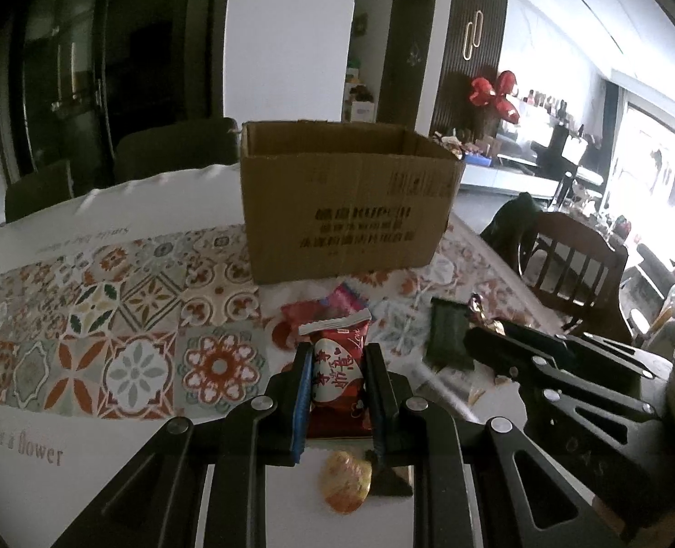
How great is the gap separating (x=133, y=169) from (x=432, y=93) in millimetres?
2447

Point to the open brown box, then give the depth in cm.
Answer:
(347, 198), 25.7 cm

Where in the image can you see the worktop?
(91, 431)

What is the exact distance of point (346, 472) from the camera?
156 mm

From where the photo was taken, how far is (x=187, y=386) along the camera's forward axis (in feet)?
0.68

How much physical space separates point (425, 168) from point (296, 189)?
0.416 feet

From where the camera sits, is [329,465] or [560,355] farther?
[329,465]

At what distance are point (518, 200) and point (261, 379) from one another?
53.5 cm

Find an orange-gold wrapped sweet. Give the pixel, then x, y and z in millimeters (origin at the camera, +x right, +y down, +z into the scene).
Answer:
[345,481], at (5, 139, 150)

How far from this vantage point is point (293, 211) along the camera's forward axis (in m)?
0.25

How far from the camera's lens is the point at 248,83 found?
103.8cm

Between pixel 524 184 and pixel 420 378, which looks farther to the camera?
pixel 524 184

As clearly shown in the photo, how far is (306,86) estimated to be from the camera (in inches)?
44.57

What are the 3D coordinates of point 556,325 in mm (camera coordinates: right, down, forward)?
(300, 69, 293)

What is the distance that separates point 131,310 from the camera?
0.26 meters

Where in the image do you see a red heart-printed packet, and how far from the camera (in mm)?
[337, 372], 104 mm

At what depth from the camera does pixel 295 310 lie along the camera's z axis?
0.26 meters

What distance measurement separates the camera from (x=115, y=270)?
30.1cm

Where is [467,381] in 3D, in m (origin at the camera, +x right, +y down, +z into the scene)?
(0.118, 0.098, 0.223)

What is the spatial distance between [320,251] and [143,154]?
2.034 feet

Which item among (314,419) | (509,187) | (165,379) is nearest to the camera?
(314,419)
